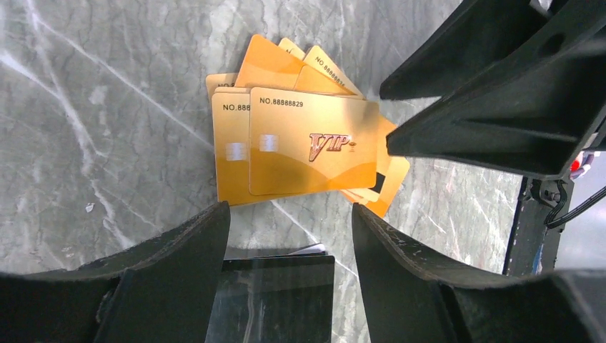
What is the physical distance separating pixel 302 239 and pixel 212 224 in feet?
0.263

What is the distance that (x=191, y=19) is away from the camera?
0.482 feet

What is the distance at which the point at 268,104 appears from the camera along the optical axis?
0.157 metres

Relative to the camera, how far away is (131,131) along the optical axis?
0.450 feet

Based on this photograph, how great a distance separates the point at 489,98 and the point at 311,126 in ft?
0.282

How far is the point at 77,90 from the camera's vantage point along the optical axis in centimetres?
12.6

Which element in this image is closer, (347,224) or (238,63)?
(238,63)

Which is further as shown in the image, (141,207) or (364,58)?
(364,58)

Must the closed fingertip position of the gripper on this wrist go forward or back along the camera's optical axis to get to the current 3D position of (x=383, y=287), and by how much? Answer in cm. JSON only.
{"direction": "back", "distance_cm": 5.7}

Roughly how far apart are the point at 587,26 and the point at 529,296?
114 mm

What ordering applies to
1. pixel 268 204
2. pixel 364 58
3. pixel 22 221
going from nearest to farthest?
pixel 22 221, pixel 268 204, pixel 364 58

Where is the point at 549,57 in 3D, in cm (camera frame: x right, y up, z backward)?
(9.2, 4.3, -11.3)

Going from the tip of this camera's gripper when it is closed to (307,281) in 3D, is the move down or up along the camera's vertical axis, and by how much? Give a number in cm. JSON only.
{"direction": "down", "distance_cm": 4.7}

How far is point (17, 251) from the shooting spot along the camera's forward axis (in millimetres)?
119

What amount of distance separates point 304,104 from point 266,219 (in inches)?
2.66

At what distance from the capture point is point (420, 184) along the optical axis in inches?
9.70

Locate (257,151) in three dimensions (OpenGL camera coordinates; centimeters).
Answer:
(-2.3, 1.1, -15.7)

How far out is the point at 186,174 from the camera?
0.496 ft

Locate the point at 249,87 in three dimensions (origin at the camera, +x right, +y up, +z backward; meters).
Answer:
(-0.026, 0.043, -0.155)

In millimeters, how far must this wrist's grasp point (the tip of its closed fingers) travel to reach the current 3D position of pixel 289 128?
44

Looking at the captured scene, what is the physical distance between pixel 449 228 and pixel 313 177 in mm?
163

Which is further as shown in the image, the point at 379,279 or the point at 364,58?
the point at 364,58

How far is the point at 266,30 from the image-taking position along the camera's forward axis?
0.551 ft

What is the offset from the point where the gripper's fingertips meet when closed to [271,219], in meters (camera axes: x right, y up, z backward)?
(-0.012, -0.009, -0.028)

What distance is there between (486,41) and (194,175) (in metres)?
0.177

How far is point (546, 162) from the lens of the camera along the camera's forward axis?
5.78 inches

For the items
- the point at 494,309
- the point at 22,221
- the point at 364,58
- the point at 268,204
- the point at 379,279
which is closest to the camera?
the point at 494,309
